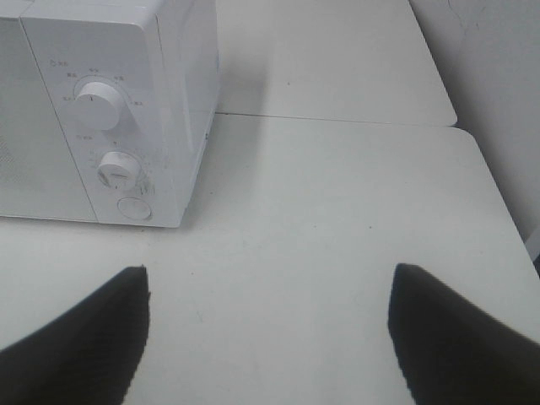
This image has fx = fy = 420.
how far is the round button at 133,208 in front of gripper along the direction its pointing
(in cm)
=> 31.9 cm
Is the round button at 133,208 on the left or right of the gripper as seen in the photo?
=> left
